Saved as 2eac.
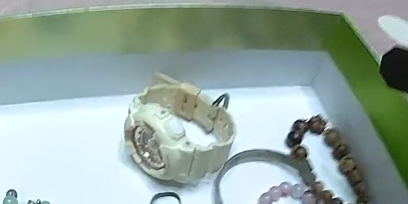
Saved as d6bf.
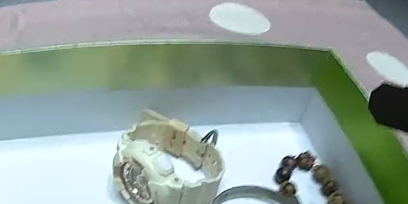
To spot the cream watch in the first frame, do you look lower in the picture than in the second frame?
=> No.
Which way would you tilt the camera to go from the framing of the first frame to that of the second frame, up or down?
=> Up.
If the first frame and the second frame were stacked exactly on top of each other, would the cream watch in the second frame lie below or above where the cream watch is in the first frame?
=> Below.
